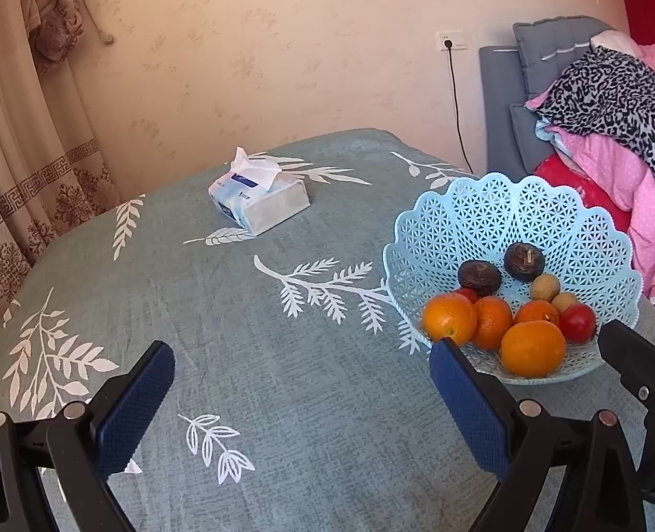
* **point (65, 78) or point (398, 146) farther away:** Point (65, 78).
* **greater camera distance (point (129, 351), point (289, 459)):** Point (129, 351).
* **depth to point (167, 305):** 317 mm.
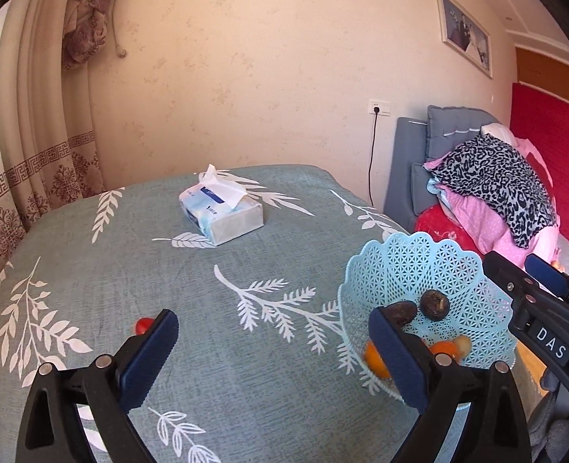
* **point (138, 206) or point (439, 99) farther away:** Point (439, 99).
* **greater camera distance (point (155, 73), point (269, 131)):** Point (269, 131).
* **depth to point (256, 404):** 163 mm.
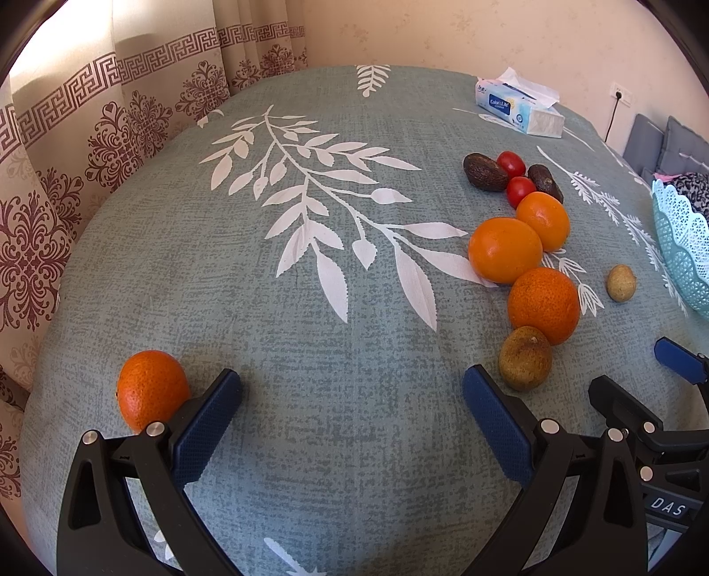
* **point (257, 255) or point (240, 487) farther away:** Point (257, 255).
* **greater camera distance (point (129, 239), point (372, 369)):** Point (129, 239).
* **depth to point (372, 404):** 106 mm.
